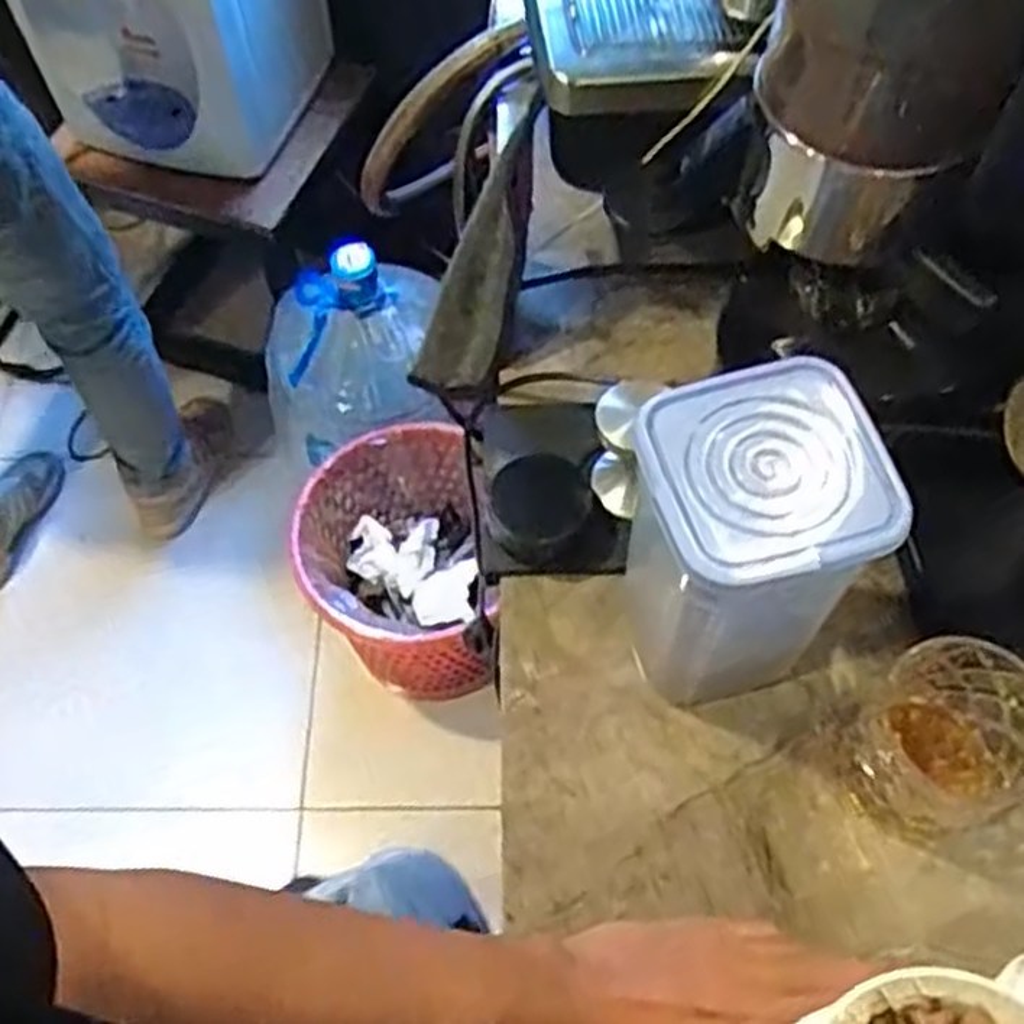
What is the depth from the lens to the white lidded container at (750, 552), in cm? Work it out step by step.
Edges: (768, 363), (768, 685)
Physical size across the line of sight ≈ 16.9 cm
Size in pixels = 685 - 363 = 322 px
Focal length ≈ 1040 px
Distance = focal length · physical size / size in pixels = 1040 · 16.9 / 322 = 54.6 cm
